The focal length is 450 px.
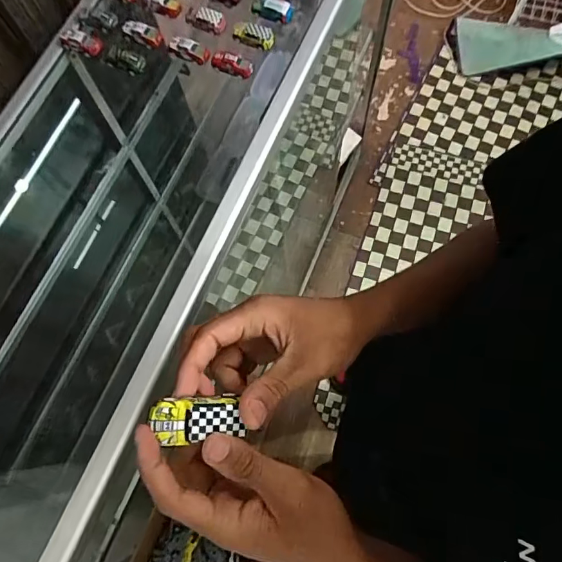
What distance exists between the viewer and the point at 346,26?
2121mm

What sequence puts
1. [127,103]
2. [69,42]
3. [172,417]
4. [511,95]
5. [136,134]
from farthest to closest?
[511,95] → [127,103] → [136,134] → [69,42] → [172,417]

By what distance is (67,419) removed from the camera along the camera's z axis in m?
1.482

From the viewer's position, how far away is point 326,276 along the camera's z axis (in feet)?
5.639

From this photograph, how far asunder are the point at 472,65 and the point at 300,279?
1.290 metres

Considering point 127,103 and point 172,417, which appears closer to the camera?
point 172,417

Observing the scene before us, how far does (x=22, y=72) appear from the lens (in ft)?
3.139

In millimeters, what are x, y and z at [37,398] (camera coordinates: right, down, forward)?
(-743, 358, 1386)

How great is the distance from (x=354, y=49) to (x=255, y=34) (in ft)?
5.339

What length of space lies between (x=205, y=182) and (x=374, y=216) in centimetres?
70.9

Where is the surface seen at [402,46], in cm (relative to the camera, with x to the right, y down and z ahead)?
(57.5, -110.7, 213.3)

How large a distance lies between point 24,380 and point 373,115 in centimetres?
165.7

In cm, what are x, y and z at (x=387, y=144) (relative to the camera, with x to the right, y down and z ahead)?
(46.1, -59.0, 194.9)

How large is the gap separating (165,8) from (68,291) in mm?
931

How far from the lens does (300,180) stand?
6.110 feet

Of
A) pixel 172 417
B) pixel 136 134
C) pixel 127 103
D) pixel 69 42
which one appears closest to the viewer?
pixel 172 417

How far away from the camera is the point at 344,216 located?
180.6 cm

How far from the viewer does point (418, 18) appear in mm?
2139

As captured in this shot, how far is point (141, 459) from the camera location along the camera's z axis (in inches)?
10.59

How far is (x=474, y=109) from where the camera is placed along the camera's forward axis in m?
1.959

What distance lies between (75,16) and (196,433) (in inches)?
29.56

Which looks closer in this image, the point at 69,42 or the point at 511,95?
the point at 69,42

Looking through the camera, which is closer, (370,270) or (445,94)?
(370,270)
